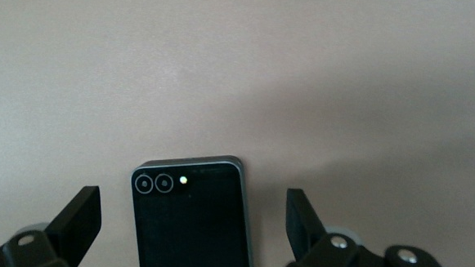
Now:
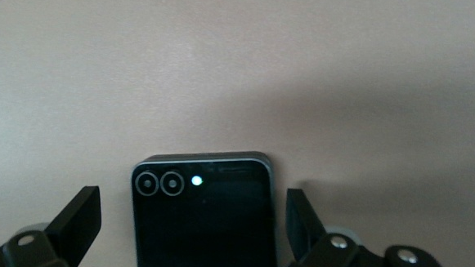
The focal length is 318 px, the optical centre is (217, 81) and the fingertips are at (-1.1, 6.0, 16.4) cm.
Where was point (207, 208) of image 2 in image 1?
[192, 202]
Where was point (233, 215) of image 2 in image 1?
[212, 206]
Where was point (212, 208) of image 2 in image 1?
[196, 201]
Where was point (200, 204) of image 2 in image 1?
[187, 198]
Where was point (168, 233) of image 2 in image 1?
[161, 222]
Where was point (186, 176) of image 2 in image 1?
[175, 177]
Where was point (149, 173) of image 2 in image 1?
[145, 175]
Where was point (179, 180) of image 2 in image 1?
[169, 180]
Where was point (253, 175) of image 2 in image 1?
[227, 175]
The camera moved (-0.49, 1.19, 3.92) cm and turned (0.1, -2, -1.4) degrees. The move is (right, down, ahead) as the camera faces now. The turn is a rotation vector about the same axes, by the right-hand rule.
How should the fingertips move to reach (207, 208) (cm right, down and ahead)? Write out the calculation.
Match in image 1: (192, 202)
Lens distortion: small
With the camera's turn undone = (192, 202) rotated by (-0.1, 2, 1.4) degrees = (200, 202)
Parallax in x = 200 - 207 = -7 px, too small to triangulate
Depth by eye ~ 15.5 cm
Right of the camera = (x - centre x) * depth / focal length = (207 - 217) * 15.5 / 318 = -0.5 cm
Down from the camera = (y - centre y) * depth / focal length = (208 - 81) * 15.5 / 318 = 6.2 cm
From the fingertips = (right, down, depth) - fingertips = (-0.5, 6.2, 15.5) - (-1.1, 6.0, 16.4) = (0.6, 0.2, -0.9) cm
Between the fingers? yes
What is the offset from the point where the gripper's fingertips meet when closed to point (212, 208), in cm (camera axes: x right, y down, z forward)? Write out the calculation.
Match in image 1: (196, 201)
Lens distortion: small
With the camera's turn undone = (196, 201) rotated by (-0.1, 2, 1.4) degrees = (204, 201)
Parallax in x = 204 - 212 = -8 px, too small to triangulate
Depth by eye ~ 15.5 cm
Right of the camera = (x - centre x) * depth / focal length = (212 - 217) * 15.5 / 318 = -0.2 cm
Down from the camera = (y - centre y) * depth / focal length = (208 - 81) * 15.5 / 318 = 6.2 cm
From the fingertips = (right, down, depth) - fingertips = (-0.2, 6.2, 15.5) - (-1.1, 6.0, 16.4) = (0.9, 0.2, -0.9) cm
Between the fingers? yes
